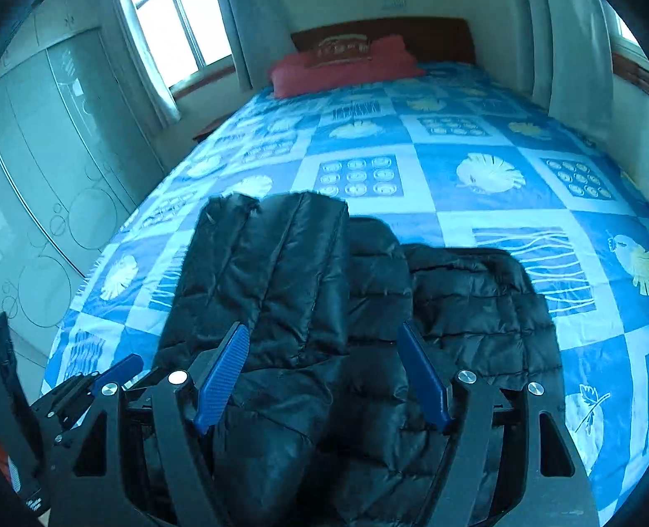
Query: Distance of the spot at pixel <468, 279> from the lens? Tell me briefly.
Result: Roughly 8.1 in.
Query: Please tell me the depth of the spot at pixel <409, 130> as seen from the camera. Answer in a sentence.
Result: I'd say 21.0 in.
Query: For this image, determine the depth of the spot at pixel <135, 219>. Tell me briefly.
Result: About 23.9 in.
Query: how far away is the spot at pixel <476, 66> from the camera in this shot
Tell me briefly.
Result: Roughly 39.3 in from the viewpoint.
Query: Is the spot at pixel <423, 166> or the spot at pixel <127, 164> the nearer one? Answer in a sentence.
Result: The nearer one is the spot at pixel <423, 166>.
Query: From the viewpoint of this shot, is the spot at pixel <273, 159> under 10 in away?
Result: No
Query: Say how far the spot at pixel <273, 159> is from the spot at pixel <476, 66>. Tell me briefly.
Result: About 58.6 in, straight-line.
